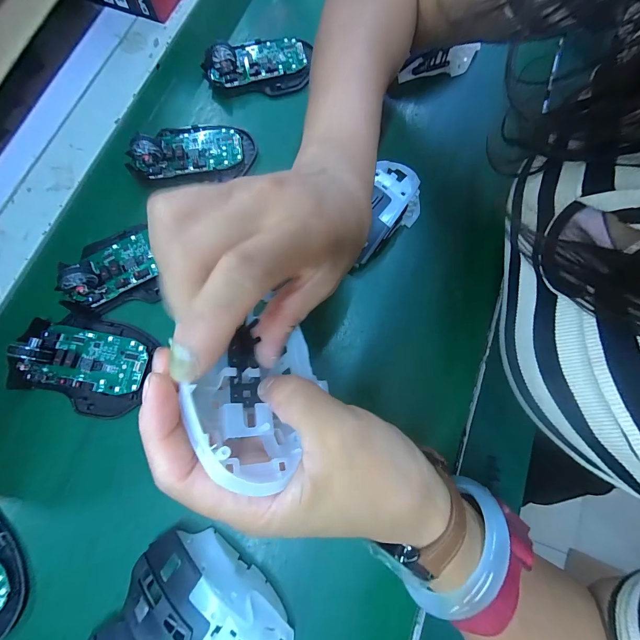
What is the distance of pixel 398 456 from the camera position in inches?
5.12

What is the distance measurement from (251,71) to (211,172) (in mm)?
119

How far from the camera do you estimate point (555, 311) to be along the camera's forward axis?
0.613 ft

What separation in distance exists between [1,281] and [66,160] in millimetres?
131

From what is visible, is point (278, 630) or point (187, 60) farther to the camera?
point (187, 60)

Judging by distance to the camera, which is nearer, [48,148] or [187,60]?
[48,148]

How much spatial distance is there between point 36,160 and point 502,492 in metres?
0.52

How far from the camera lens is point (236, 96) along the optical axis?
32.5 centimetres

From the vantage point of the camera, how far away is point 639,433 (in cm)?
14.2

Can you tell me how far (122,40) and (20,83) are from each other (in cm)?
11.3

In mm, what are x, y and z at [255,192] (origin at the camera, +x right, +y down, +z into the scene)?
(-26, -52, 128)

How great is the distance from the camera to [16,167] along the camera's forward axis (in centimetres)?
30.6

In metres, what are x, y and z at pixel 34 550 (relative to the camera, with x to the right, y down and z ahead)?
(-0.207, 0.167, 0.226)

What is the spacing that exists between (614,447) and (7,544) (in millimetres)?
393

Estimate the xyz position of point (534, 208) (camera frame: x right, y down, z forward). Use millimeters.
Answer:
(141, -73, 205)

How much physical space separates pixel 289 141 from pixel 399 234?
0.491 ft

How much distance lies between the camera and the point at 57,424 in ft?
0.86

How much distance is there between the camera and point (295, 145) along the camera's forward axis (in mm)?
319

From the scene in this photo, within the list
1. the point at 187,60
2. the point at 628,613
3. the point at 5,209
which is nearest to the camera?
the point at 628,613

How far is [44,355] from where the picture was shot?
0.24 m

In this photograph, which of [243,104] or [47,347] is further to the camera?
[243,104]

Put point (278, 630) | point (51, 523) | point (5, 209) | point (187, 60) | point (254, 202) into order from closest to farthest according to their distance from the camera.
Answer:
point (254, 202) < point (278, 630) < point (51, 523) < point (5, 209) < point (187, 60)

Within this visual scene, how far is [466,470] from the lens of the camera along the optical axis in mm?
249
